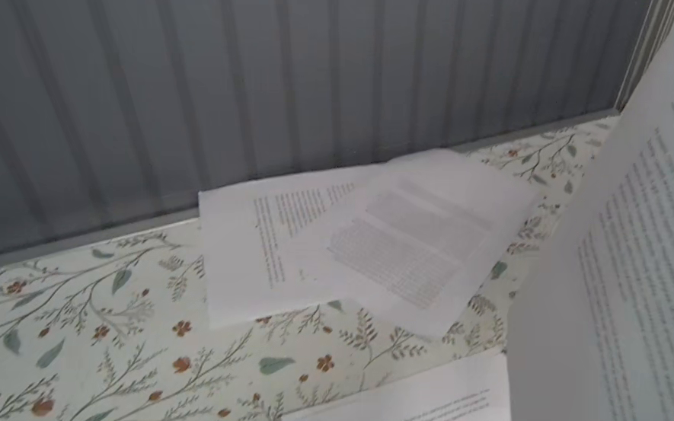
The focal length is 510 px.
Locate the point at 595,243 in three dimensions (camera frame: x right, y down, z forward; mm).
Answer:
(132, 16, 240)

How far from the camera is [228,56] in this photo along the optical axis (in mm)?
593

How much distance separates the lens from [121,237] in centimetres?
61.7

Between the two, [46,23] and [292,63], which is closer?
[46,23]

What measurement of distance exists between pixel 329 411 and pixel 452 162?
0.39m

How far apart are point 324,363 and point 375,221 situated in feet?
0.64

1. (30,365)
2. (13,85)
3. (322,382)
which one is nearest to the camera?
(322,382)

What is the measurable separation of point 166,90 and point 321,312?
0.28 meters

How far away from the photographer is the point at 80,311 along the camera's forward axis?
0.54m

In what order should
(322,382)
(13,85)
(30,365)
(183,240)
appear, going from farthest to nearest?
(183,240) > (13,85) > (30,365) > (322,382)

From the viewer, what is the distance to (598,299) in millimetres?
224

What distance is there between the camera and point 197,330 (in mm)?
517

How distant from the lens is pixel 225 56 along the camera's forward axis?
0.59m

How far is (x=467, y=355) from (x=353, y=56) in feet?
1.18

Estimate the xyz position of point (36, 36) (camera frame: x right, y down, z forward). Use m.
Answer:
(-0.261, -0.143, 0.528)

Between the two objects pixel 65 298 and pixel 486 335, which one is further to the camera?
pixel 65 298

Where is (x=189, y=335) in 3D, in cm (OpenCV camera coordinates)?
(-13.4, 11.2, 51.3)

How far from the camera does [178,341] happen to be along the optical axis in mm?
508

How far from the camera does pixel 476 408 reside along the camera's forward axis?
0.43m

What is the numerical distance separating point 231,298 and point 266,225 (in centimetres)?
10.7

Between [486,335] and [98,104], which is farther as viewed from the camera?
[98,104]

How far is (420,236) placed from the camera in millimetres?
601

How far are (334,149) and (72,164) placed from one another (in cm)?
29.3
